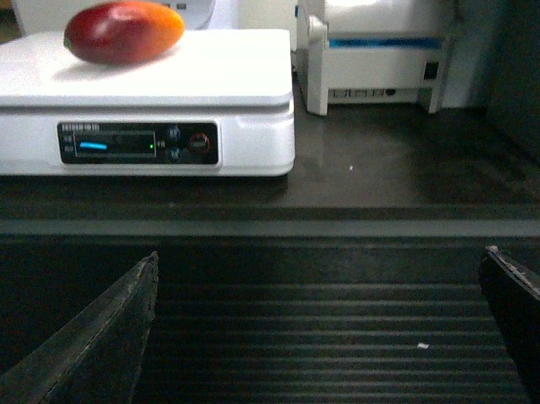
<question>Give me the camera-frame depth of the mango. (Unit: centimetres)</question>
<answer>Approximately 35.5 centimetres.</answer>
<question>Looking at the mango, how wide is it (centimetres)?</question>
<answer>Approximately 6.0 centimetres.</answer>
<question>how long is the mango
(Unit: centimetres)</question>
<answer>Approximately 11.5 centimetres.</answer>
